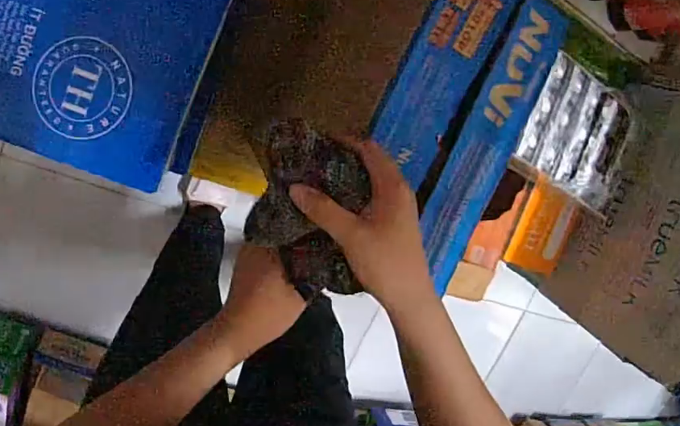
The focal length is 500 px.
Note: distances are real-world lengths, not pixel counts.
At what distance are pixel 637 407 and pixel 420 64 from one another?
2.02m

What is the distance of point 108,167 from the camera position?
1.626ft

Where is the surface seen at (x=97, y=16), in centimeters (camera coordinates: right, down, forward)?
(-24.1, -20.2, 43.3)

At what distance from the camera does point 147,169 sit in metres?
0.51

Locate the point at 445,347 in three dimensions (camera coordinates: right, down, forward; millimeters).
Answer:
(73, 91, 325)

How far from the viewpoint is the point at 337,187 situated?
311mm

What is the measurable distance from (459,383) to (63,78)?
464mm

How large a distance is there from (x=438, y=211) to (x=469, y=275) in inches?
14.66

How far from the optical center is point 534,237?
762 millimetres

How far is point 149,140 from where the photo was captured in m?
0.49

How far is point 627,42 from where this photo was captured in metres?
0.66

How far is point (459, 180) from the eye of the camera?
0.39 meters

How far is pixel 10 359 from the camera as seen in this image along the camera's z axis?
0.83 meters

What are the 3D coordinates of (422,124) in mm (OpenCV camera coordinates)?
(63, -65, 364)

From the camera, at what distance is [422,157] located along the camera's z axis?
1.222 feet
